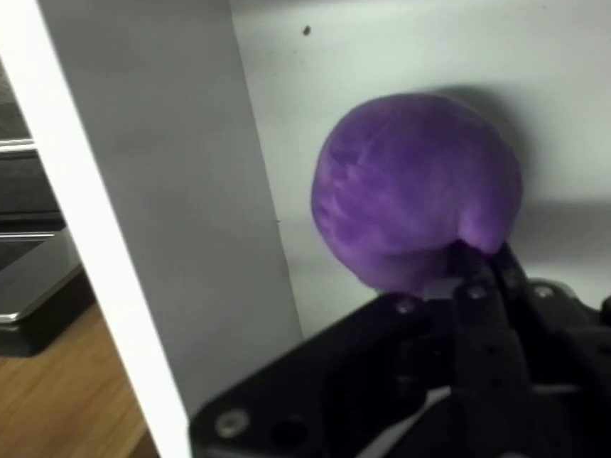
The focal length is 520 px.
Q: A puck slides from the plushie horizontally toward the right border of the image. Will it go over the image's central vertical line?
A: no
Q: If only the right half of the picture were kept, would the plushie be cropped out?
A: no
